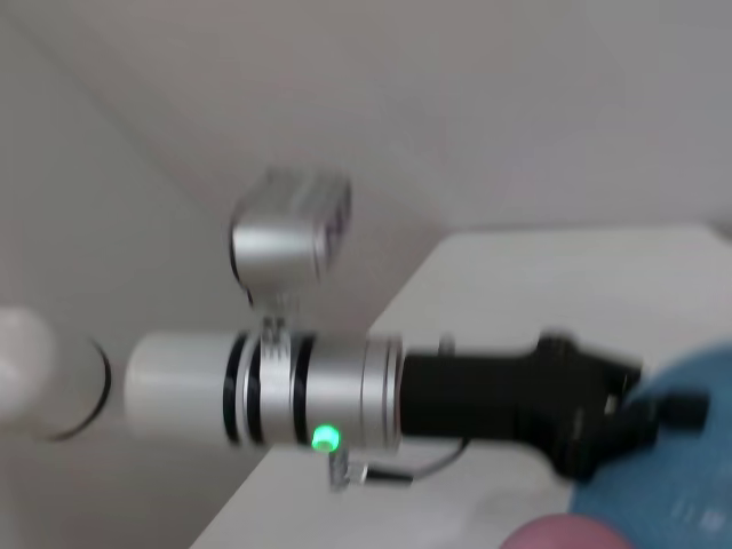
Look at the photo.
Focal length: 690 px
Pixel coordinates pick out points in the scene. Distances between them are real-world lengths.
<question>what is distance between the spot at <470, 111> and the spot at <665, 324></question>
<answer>As the crow flies, the spot at <470, 111> to the spot at <665, 324> is 264 millimetres.</answer>
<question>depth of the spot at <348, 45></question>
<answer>The camera sees the spot at <348, 45> at a depth of 685 millimetres.</answer>
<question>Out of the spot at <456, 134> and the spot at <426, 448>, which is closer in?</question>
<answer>Looking at the spot at <456, 134> and the spot at <426, 448>, what sits nearer the lens is the spot at <426, 448>.</answer>
